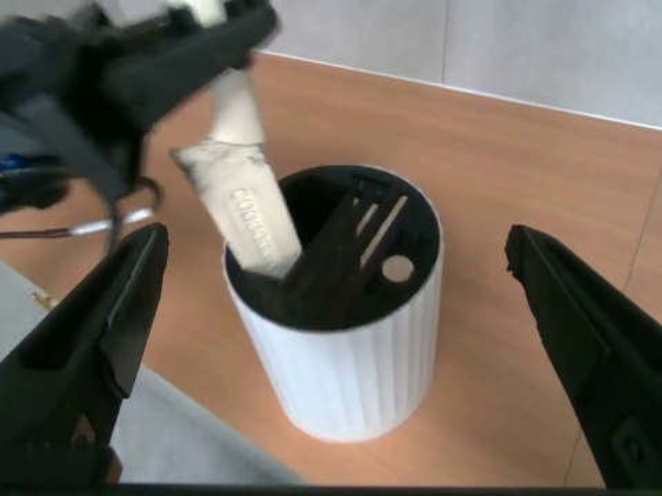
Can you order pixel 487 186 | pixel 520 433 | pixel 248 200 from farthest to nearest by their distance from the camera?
pixel 487 186 > pixel 520 433 > pixel 248 200

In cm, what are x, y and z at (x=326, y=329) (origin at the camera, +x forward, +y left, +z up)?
(27.6, 0.3, -5.0)

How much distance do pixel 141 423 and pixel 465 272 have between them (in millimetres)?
1210

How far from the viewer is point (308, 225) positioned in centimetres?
34.2

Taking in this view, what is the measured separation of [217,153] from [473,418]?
0.316 m

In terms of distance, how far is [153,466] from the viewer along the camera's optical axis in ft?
4.080

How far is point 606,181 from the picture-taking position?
21.93 inches

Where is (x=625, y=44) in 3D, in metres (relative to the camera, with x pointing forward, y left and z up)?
(0.547, -0.350, 0.243)

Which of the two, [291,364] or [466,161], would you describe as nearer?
[291,364]

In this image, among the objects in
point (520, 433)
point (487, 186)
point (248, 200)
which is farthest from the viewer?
point (487, 186)

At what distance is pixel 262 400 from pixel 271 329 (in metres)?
0.186

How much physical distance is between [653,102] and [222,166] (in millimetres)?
582

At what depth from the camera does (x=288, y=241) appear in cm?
30.3

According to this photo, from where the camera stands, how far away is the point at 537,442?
384mm

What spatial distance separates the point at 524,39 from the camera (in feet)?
2.017

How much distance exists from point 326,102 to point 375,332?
572mm

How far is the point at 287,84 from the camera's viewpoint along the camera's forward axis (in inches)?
32.73

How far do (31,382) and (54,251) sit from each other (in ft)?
2.196

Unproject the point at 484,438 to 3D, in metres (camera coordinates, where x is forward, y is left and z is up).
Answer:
(0.391, -0.132, -0.164)

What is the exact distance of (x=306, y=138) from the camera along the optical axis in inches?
27.86

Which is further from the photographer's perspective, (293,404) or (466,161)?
(466,161)

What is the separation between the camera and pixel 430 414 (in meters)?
0.411

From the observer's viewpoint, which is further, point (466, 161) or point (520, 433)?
point (466, 161)
